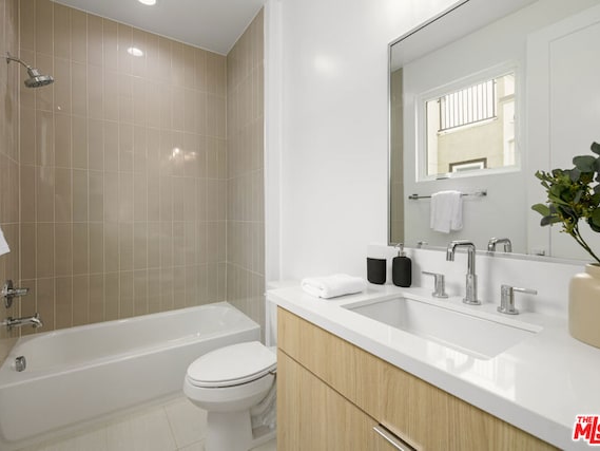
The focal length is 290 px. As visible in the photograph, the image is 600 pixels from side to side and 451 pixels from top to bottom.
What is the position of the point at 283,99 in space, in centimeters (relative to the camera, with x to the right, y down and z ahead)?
(-12, -87, 199)

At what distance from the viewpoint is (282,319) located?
42.5 inches

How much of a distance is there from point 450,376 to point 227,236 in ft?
8.02

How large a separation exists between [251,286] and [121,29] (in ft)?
7.56

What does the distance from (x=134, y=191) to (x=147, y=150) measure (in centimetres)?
36

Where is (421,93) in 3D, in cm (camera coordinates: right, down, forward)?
(49, -54, 120)

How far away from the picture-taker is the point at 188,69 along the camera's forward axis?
2526 millimetres

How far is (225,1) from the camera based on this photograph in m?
2.03

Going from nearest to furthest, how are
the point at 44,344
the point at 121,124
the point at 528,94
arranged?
the point at 528,94 → the point at 44,344 → the point at 121,124

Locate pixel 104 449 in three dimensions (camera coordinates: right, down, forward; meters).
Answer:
(-1.01, 1.16, 1.44)

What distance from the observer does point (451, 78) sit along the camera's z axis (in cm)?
112

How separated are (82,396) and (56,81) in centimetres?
211

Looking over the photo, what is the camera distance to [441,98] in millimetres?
1157

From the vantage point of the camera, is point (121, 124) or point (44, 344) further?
point (121, 124)

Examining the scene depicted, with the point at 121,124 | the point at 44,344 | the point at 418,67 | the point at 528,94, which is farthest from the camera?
the point at 121,124

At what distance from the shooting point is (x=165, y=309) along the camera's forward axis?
2.45 meters

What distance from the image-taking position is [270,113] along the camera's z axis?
2.01m

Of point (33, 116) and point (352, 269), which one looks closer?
point (352, 269)

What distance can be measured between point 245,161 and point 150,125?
2.78 ft

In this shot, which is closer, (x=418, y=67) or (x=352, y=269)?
(x=418, y=67)

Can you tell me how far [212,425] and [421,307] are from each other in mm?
1157

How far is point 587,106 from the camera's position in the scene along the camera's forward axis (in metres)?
0.79

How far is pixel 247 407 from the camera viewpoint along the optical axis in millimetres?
1369
